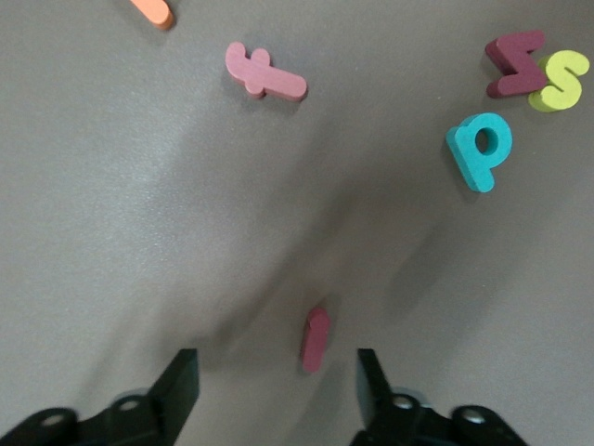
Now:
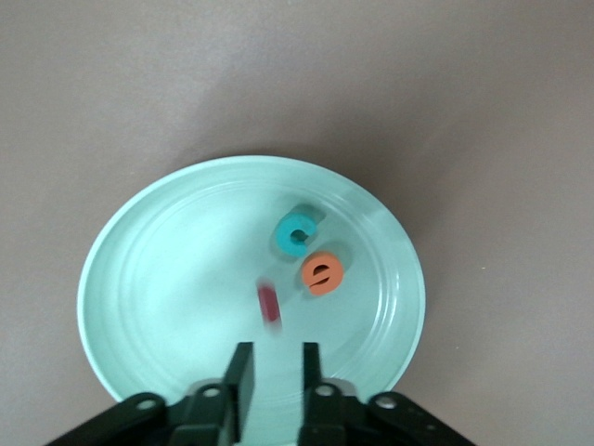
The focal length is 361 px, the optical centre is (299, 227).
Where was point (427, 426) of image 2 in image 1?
on the gripper
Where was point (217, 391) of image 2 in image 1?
on the gripper
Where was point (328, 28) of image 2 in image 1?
out of view
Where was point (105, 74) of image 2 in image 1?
out of view
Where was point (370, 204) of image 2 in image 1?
out of view
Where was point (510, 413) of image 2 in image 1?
out of view
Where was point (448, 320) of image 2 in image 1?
out of view
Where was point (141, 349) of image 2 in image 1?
out of view
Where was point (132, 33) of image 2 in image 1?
out of view
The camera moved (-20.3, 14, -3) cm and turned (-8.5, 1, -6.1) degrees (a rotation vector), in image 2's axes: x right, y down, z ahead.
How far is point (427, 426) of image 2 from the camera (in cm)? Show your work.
Match in image 1: it moves with the camera, so can't triangulate
Estimated depth ≈ 9.8 cm
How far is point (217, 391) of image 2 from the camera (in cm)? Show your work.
Match in image 1: it moves with the camera, so can't triangulate
Estimated depth ≈ 11.6 cm
